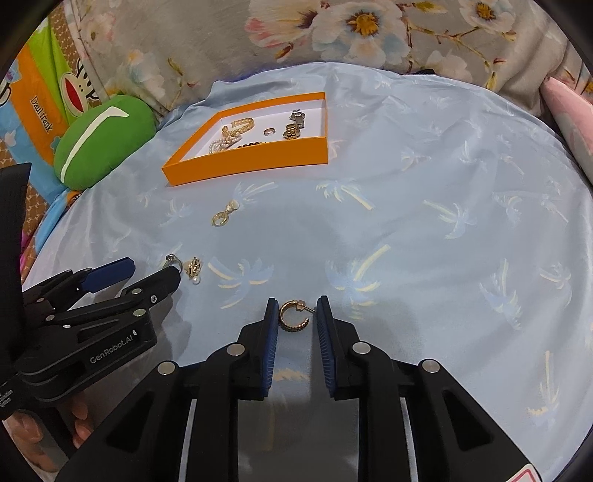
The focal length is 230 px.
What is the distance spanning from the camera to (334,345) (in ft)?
0.272

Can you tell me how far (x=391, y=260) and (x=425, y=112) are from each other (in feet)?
0.969

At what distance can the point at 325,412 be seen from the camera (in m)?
0.091

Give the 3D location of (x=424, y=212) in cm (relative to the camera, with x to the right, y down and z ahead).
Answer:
(10.1, -2.9, 16.1)

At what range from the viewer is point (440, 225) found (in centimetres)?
15.0

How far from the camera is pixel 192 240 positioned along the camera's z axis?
0.612ft

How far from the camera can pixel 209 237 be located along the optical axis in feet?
0.609

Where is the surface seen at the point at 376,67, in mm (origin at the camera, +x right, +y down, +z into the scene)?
(184, -427, 388)

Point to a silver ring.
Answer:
(174, 261)

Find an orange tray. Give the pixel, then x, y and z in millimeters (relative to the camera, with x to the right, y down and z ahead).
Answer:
[252, 163], at (-50, -93, 234)

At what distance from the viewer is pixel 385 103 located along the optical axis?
0.298 m

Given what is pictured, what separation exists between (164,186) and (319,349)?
0.954ft

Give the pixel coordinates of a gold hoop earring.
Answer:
[292,315]

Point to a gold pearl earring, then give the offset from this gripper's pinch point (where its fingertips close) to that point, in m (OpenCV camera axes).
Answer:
(195, 268), offset (-0.080, -0.022, 0.034)

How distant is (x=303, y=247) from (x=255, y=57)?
530 mm

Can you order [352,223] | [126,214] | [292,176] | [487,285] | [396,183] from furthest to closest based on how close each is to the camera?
[126,214]
[292,176]
[396,183]
[352,223]
[487,285]

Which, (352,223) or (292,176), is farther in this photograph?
(292,176)

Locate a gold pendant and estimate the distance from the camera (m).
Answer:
[222, 215], 0.200 m

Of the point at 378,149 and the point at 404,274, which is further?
the point at 378,149

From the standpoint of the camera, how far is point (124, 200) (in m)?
0.283

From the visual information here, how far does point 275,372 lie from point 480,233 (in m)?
0.176

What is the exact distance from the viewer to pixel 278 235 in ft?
0.565
